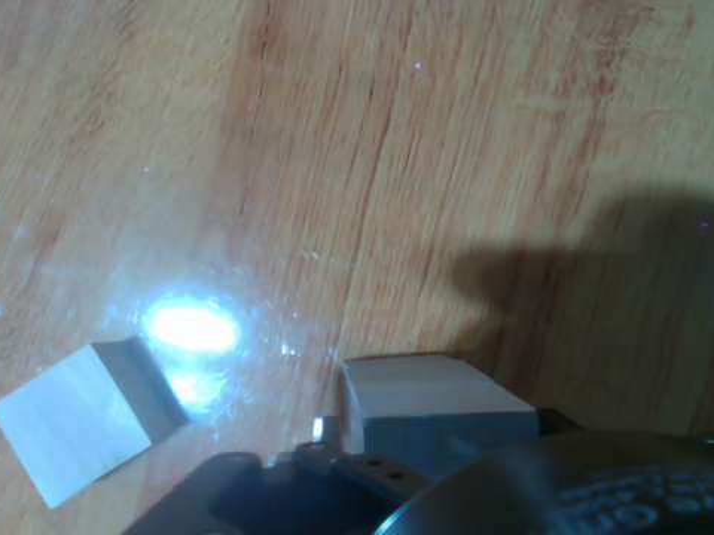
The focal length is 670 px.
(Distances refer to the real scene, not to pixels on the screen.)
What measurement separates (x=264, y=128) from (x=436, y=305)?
0.408 ft

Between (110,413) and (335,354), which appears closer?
(110,413)

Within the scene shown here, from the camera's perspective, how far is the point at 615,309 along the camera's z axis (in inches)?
13.59

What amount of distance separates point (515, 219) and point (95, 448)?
224 mm

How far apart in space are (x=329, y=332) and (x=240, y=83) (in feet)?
0.437

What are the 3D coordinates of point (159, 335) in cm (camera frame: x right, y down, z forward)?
(-9.7, 3.3, 32.8)

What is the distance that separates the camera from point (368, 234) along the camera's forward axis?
0.339m

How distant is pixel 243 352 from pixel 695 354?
22.6cm

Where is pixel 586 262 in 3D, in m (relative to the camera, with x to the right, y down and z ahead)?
(0.115, -0.003, 0.346)

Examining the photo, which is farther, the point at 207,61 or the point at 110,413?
the point at 207,61

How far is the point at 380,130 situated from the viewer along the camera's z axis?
342 mm

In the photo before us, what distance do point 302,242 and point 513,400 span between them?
0.529 ft

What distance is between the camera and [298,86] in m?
0.341

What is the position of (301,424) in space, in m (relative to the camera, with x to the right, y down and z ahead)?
(-0.028, 0.077, 0.330)

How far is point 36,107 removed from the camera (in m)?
0.331

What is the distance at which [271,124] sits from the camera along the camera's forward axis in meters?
0.338

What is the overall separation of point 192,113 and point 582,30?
20.3 cm

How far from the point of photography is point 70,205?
0.329 m

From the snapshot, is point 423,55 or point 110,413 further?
point 423,55

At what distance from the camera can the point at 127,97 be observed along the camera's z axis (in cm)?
33.4

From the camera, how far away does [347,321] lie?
33.5 cm
